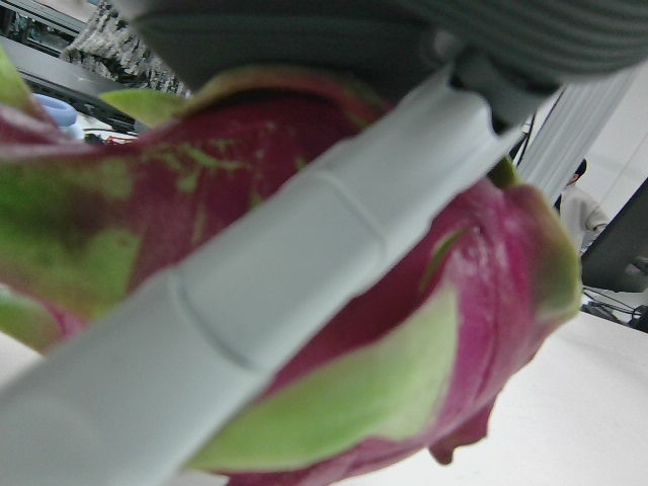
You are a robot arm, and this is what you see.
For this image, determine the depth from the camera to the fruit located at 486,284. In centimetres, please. It's roughly 9 centimetres from the lens.
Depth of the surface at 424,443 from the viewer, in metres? It's 0.09 metres away.
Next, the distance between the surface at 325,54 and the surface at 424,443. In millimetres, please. I'd say 74 millimetres.
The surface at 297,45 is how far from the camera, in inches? I'd estimate 3 inches.
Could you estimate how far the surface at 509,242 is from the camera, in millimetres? About 93 millimetres.
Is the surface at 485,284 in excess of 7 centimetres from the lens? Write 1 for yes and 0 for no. 1
